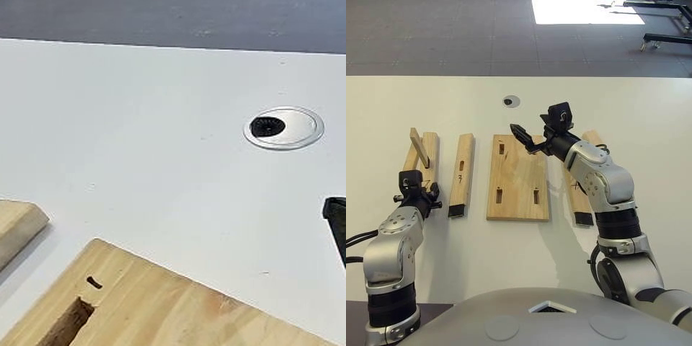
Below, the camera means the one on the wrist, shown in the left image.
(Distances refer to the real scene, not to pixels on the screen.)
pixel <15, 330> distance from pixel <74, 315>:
0.028 m
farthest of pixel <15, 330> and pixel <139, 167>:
Pixel <139, 167>
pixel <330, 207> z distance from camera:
0.098 m
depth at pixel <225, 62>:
0.397 m
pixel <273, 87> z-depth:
0.342 m
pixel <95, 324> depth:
0.161 m
